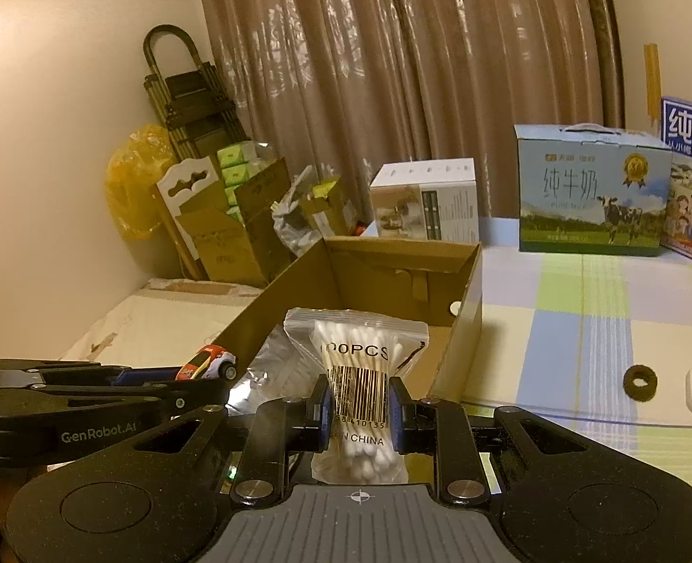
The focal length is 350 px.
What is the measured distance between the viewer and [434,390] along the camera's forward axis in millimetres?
223

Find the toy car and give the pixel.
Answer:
[209,362]

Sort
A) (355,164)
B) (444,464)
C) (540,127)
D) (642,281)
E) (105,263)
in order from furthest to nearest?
(355,164), (105,263), (540,127), (642,281), (444,464)

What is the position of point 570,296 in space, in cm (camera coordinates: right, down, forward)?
(32.8, 1.9, 45.4)

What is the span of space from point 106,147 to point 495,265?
5.292 feet

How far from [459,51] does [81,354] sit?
1.959m

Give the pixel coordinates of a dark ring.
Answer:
(640, 382)

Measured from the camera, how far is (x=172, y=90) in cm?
148.6

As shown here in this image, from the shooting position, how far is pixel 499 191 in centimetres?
144.6

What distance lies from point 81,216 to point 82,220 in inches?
0.73

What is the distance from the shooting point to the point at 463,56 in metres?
1.191

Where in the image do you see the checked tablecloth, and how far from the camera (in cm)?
(602, 303), 42.6 cm

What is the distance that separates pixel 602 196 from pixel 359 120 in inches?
50.46

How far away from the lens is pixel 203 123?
1660mm

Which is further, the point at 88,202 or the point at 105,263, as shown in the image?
the point at 105,263

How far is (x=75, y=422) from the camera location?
0.093m

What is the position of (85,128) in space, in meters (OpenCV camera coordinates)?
(-1.140, -0.681, 1.164)

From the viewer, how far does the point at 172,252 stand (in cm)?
155.1

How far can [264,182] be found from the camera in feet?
4.153

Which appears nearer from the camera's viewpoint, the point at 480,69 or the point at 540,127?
the point at 540,127
